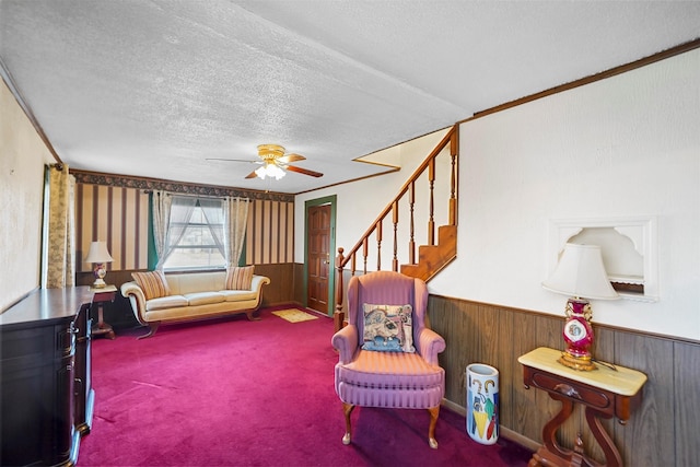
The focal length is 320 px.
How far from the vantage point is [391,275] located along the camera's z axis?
2.89 m

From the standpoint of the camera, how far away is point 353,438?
2.27m

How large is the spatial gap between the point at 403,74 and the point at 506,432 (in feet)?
8.43

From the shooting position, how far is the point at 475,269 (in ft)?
8.37

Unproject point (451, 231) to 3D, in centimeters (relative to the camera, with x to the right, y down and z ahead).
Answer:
(86, -2, 271)

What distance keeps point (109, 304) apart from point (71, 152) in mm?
2326

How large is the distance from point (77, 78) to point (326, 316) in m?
4.60

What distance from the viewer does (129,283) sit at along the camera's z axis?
14.6 ft

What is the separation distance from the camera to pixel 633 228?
1.82 metres

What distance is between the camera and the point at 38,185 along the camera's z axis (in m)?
2.91

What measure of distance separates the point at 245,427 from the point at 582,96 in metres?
3.26

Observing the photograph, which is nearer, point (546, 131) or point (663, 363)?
point (663, 363)

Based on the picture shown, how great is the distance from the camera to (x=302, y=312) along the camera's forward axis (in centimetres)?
599

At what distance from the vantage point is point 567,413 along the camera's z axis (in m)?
1.92

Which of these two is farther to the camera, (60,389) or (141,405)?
(141,405)

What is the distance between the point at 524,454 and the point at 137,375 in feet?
11.4

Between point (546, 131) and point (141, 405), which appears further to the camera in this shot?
point (141, 405)

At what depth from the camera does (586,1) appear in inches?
53.9

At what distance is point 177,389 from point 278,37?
9.93 ft

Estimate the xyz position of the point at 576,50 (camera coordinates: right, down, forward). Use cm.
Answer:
(124, -99, 173)

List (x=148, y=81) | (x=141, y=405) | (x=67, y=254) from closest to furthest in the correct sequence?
(x=148, y=81) < (x=141, y=405) < (x=67, y=254)

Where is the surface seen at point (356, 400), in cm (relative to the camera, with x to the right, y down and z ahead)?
(4, 118, 224)

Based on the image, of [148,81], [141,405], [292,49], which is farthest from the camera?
[141,405]
